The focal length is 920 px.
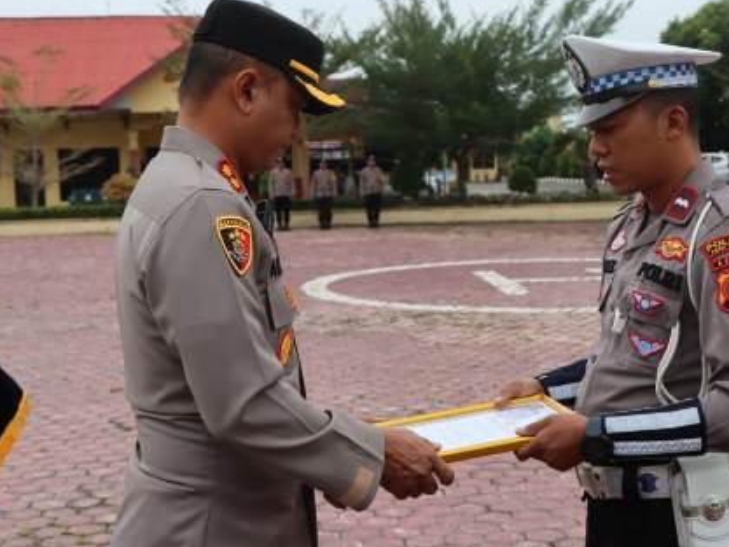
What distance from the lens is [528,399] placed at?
99.4 inches

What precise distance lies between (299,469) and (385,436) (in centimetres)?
26

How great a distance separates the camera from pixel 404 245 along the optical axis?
19.3 metres

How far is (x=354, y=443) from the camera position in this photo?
6.75 feet

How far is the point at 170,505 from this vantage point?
2.06m

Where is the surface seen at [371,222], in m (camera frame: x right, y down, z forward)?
(0.19, -1.34, 24.25)

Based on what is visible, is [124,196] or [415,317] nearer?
[415,317]

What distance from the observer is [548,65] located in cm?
2520

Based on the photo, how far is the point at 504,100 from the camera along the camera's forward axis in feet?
83.2

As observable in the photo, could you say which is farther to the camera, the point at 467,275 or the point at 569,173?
the point at 569,173

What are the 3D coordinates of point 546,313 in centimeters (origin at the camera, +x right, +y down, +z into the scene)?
(206, 46, 1029)

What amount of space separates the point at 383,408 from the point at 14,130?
89.6 feet

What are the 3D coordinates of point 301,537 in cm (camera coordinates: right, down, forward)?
(-15, 63, 221)

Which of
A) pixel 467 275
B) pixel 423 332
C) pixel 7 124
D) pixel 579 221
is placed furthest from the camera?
pixel 7 124

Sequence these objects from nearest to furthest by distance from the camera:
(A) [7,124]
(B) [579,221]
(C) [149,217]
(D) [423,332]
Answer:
(C) [149,217] → (D) [423,332] → (B) [579,221] → (A) [7,124]

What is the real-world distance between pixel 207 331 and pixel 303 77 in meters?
0.68

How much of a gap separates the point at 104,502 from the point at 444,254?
12.6 metres

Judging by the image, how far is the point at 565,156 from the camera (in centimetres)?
4736

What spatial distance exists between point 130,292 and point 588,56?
1335 mm

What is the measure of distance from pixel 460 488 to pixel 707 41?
1677 inches

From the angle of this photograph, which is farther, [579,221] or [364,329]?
[579,221]

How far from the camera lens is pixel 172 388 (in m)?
2.05

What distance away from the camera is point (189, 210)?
1.98m
